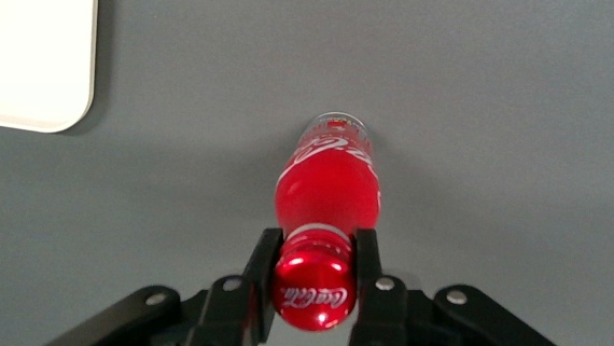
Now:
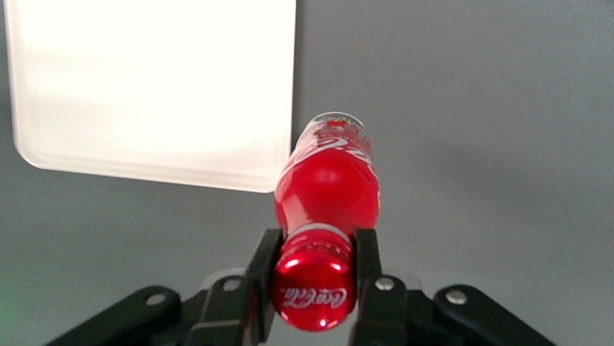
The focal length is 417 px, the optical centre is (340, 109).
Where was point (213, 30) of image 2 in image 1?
out of view
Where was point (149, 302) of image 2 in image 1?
on the gripper
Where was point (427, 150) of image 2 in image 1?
[331, 79]
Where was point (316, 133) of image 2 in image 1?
moved
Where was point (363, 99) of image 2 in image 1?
out of view
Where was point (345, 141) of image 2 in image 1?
moved
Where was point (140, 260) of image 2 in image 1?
out of view
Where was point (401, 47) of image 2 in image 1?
out of view
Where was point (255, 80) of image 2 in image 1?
out of view
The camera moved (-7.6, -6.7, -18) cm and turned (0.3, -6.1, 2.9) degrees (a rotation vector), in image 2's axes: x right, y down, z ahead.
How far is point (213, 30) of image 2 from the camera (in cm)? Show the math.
Same point in image 1: out of view, so can't triangulate
Depth by eye: about 48.0 cm
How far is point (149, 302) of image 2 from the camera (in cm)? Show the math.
Same point in image 1: it moves with the camera, so can't triangulate
Depth by eye: about 10.0 cm
